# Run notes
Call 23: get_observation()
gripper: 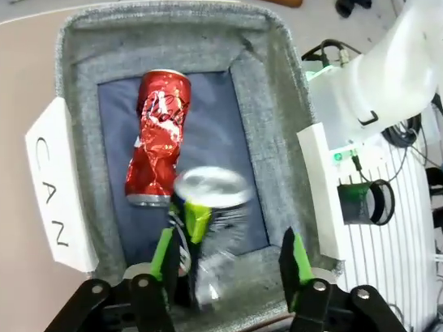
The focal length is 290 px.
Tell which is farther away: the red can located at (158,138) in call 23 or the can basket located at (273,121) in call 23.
The farther one is the can basket.

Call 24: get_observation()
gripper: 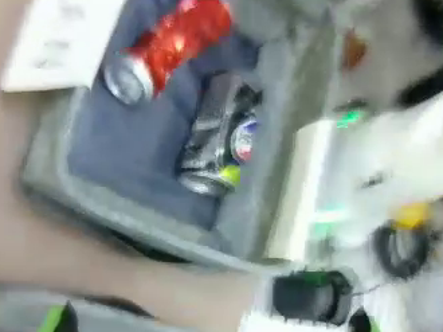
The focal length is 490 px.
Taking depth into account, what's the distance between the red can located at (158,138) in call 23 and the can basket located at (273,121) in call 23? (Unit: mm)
Best guess: 135mm.

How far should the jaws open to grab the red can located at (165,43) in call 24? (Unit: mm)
Best guess: 41mm.

